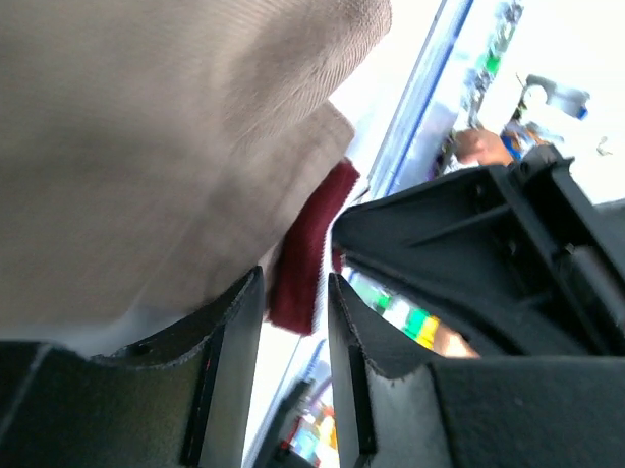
- what is distance of the spot at (24, 389) to the camera
Reply in plain English.
- In camera coordinates, the spot at (24, 389) has a depth of 32 millimetres.
- Let me know the depth of the spot at (429, 46). Reply in plain English.
- Along the camera's viewing axis, the spot at (429, 46) is 259 millimetres out.
- From the camera's point of view, is the spot at (229, 318) or the spot at (175, 456) farther away? Reply in plain English.
- Between the spot at (175, 456) and the spot at (229, 318), the more distant from the lens is the spot at (229, 318).
- Please estimate how far the spot at (429, 46) lies from the spot at (417, 42). Reply in plain English.
- The real-world distance between the spot at (429, 46) and the spot at (417, 42) is approximately 33 millimetres.
- From where this photo was taken, how far away is the spot at (417, 42)? Reply in plain English.
- Along the camera's viewing axis, the spot at (417, 42) is 232 millimetres out.
- What's the camera's distance to the spot at (370, 80)? Reply in plain English.
- The spot at (370, 80) lies at roughly 182 millimetres from the camera.
- how far is it the spot at (24, 389) to the spot at (229, 318)
Reply in plain English.
- The Euclidean distance from the spot at (24, 389) to the spot at (229, 318) measures 63 millimetres.
